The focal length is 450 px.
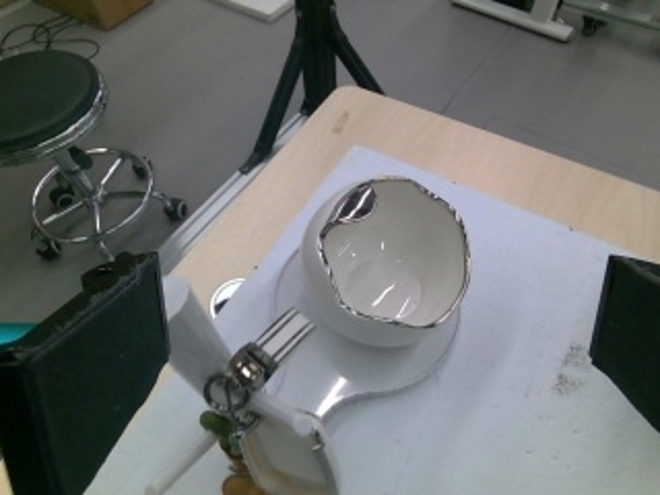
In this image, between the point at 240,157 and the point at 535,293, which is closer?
the point at 535,293

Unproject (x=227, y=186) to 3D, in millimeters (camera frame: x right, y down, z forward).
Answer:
(-304, -182, 1333)

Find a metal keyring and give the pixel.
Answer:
[240, 372]

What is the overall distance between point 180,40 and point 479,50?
118.2cm

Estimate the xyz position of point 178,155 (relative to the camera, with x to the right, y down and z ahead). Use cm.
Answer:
(-48.2, -29.2, 142.0)

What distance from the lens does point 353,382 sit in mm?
359

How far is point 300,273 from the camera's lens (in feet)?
1.40

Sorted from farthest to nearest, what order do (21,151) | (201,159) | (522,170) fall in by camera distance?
1. (201,159)
2. (21,151)
3. (522,170)

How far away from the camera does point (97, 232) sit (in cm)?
111.1

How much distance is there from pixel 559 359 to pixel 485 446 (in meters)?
0.10

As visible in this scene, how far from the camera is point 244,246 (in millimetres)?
475

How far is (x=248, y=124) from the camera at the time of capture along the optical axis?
1494 millimetres

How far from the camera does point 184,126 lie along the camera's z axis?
4.902ft

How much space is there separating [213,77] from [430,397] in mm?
1571

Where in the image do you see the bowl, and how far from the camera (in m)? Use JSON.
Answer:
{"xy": [392, 260], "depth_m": 0.397}

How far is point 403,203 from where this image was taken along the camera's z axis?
14.69 inches

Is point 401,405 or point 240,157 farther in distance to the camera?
point 240,157

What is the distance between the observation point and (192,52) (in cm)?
174.0

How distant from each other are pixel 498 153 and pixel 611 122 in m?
1.21
